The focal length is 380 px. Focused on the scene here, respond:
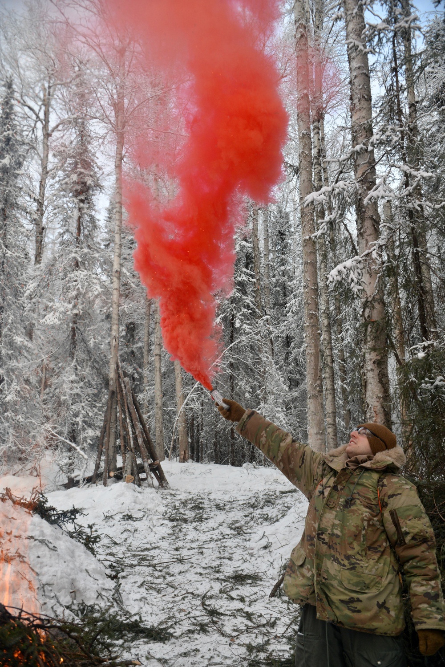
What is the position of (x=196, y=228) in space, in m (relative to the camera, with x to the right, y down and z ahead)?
(-0.40, -1.62, 5.90)

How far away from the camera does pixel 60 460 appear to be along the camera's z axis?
13305mm

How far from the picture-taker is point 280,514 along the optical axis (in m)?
8.12

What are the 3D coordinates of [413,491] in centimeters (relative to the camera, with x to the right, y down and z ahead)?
(122, 101, 245)

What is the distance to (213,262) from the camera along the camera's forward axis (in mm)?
6125

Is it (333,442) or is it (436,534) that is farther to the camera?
(333,442)

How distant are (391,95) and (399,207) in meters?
1.93

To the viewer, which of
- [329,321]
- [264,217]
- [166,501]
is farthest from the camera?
[264,217]

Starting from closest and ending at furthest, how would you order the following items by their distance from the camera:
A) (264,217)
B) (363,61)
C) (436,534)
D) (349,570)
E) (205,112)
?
(349,570) → (436,534) → (363,61) → (205,112) → (264,217)

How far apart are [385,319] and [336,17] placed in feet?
16.0

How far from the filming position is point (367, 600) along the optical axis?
234 centimetres

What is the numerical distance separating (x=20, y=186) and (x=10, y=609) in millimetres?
13715

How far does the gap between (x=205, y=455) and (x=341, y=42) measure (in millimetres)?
24065

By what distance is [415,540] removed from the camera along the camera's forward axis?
2316 mm

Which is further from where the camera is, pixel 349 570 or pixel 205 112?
pixel 205 112

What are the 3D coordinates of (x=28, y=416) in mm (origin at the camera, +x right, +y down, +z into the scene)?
(-6719, 2871, 13250)

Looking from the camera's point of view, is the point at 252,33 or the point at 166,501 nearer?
the point at 252,33

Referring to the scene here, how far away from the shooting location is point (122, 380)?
11969 millimetres

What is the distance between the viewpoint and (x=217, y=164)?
631 centimetres

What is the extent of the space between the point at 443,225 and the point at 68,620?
7.01 m

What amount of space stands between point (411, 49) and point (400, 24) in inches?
70.7

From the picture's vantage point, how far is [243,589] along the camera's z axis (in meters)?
5.05

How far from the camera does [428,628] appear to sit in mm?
2145
